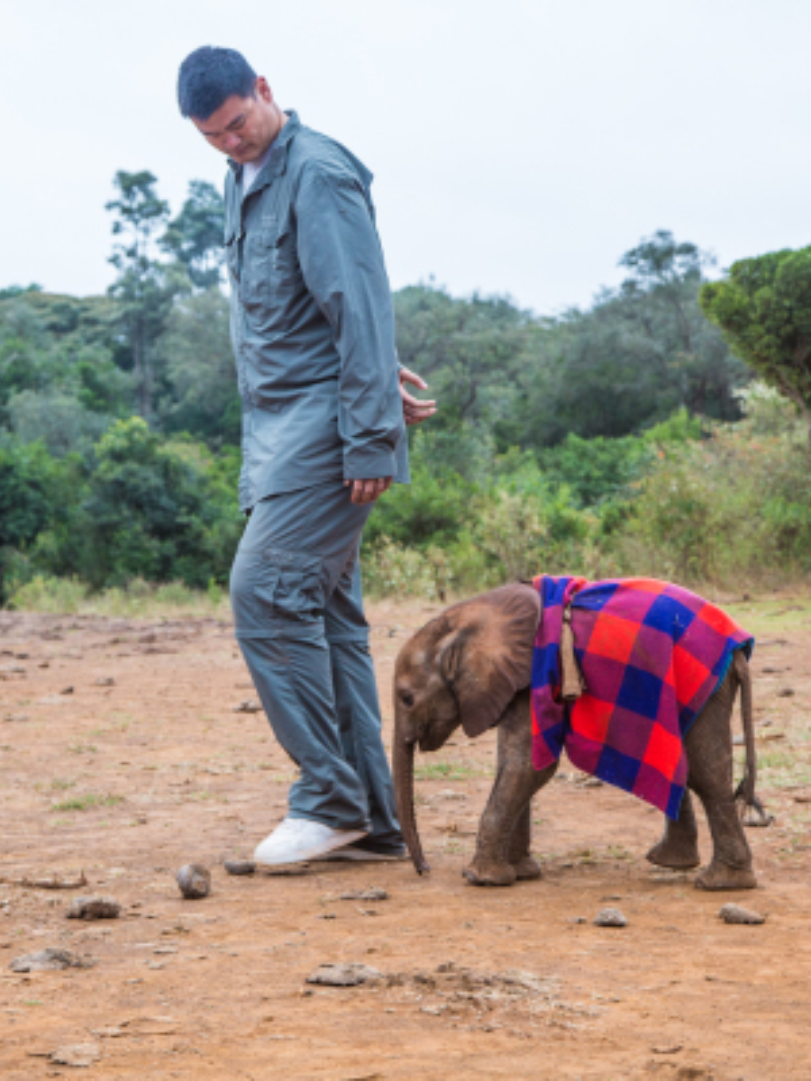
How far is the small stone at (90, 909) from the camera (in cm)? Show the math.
Opposite edges: (66, 909), (120, 906)
Actual size: about 13.3 cm
Apparent size = sqrt((120 - 66)^2 + (909 - 906)^2) = 54 px
Focal length: about 1300 px
Distance = focal length * actual size / apparent size = 1300 * 13.3 / 54 = 320.2 cm
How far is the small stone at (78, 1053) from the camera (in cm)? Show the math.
Opposite edges: (50, 1057), (100, 1053)
Actual size: about 8.6 cm
Apparent size = sqrt((100 - 50)^2 + (1057 - 1053)^2) = 50 px
Distance = focal length * actual size / apparent size = 1300 * 8.6 / 50 = 223.6 cm
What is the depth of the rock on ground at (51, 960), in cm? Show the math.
Opposite edges: (9, 966), (91, 959)
Actual size: about 17.8 cm
Apparent size = sqrt((91 - 9)^2 + (966 - 959)^2) = 82 px
Distance = focal length * actual size / apparent size = 1300 * 17.8 / 82 = 282.2 cm
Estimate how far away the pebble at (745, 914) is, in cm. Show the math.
Opposite edges: (718, 911), (765, 920)
Actual size: about 10.9 cm
Apparent size = sqrt((765 - 718)^2 + (920 - 911)^2) = 48 px
Distance = focal length * actual size / apparent size = 1300 * 10.9 / 48 = 295.2 cm
